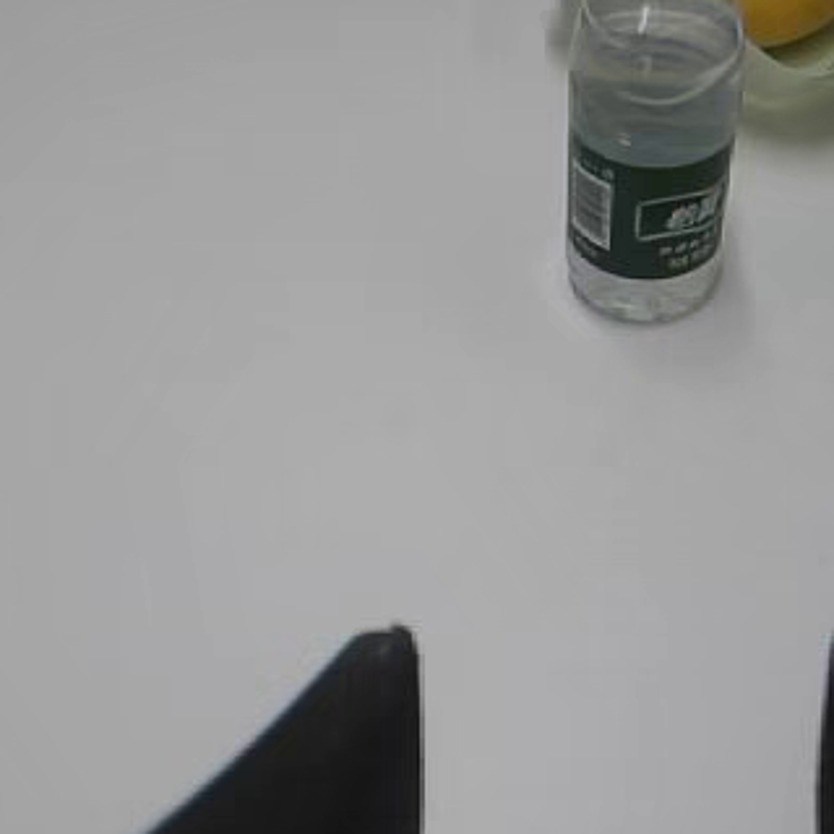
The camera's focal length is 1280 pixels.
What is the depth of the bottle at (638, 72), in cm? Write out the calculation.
Actual size ≈ 5.5 cm
Edge pixels: (571, 71), (740, 76)
Size in pixels = √((740 − 571)² + (76 − 71)²) = 169 px
Distance from the camera = focal length × actual size / size in pixels = 1280 × 5.5 / 169 = 41.7 cm
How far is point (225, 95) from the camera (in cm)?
57.5
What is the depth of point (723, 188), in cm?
45.4
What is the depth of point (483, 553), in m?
0.41
